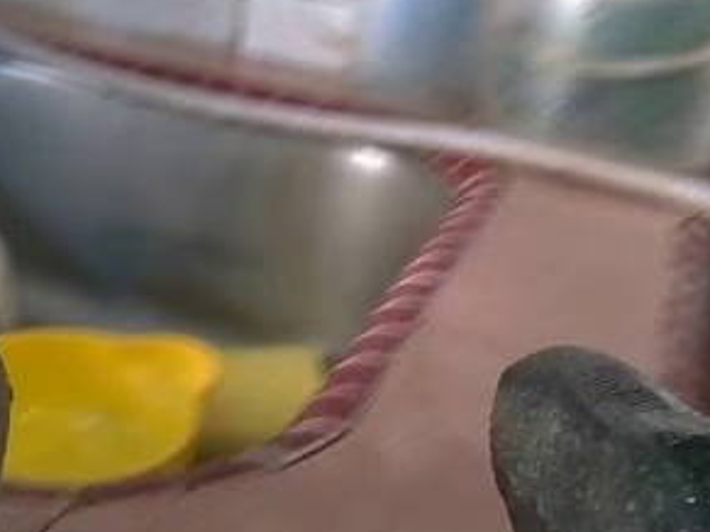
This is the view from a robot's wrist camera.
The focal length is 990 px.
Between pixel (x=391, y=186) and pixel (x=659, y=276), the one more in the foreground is pixel (x=659, y=276).
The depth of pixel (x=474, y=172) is 0.428 m.
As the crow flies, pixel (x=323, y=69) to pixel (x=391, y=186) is 0.117 m.
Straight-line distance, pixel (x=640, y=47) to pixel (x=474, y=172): 0.078 m.
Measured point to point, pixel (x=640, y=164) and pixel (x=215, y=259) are 0.212 m apart.
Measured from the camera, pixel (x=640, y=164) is 0.415 m away.
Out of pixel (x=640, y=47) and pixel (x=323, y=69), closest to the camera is pixel (x=640, y=47).
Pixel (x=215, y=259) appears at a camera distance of 0.512 m.
